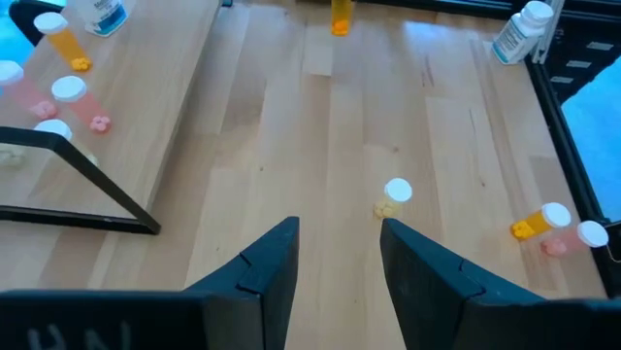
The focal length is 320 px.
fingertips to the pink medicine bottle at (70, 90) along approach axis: 7.9 inches
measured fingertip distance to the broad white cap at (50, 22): 15.8 inches
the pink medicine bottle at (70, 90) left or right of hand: left
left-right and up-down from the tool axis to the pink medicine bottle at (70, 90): left 9.3 inches, then up 1.3 inches
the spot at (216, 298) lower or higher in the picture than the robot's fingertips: lower
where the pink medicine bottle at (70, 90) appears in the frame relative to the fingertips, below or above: above
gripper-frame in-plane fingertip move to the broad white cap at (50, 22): left 11.2 inches, then up 3.8 inches
